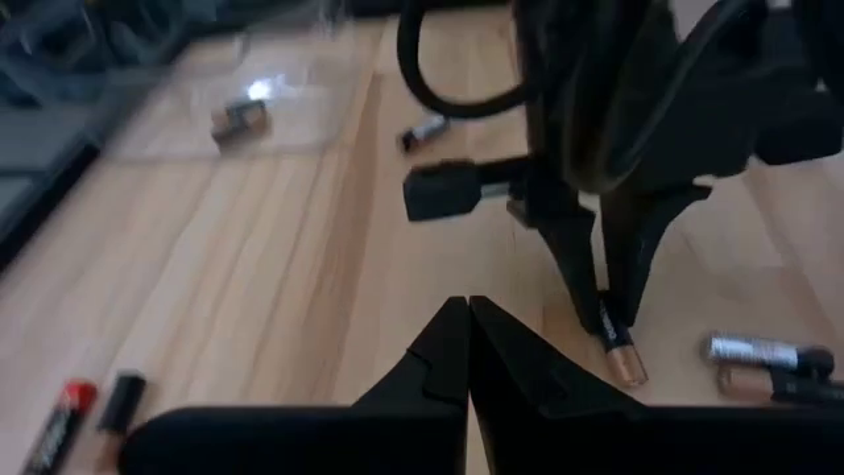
### What tool-frame translation puts the tip on the red battery at <77, 397>? Spell it out.
Left by twenty centimetres, down by ten centimetres, forward by nine centimetres

